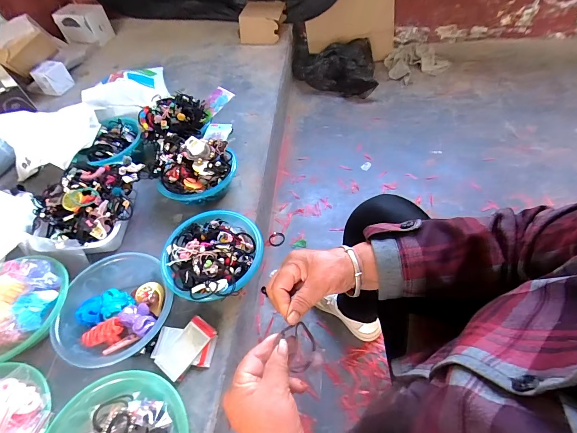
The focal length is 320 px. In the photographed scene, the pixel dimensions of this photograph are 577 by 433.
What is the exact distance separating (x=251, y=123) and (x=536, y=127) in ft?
3.67

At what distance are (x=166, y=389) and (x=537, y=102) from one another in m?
1.69

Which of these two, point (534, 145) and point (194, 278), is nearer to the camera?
point (194, 278)

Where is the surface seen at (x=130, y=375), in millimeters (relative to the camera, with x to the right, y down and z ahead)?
(-287, 289, 573)

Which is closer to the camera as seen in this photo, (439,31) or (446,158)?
(446,158)

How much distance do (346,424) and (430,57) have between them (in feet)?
5.28

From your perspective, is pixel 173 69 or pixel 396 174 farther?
pixel 173 69

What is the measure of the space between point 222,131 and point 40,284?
0.59 metres

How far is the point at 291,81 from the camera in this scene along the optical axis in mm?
1428

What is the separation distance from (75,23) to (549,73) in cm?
228.3

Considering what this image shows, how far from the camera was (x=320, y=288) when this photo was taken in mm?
351

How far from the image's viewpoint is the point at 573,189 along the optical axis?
1.08 m

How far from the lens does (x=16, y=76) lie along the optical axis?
1.30 metres

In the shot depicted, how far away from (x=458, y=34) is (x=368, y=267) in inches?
68.58

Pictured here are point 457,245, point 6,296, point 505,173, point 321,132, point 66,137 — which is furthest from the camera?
point 321,132

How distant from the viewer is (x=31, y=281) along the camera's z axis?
66.2 cm

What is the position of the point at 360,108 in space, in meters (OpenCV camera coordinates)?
(0.330, -0.493, 1.439)

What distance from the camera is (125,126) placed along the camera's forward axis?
1.02 m

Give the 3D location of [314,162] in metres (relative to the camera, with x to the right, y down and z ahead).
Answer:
(0.103, -0.215, 1.249)

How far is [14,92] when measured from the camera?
1.23 metres

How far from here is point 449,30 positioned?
1.59 m

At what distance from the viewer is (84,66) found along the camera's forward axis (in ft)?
4.92

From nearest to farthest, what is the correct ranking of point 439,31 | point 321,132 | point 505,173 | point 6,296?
point 6,296
point 505,173
point 321,132
point 439,31
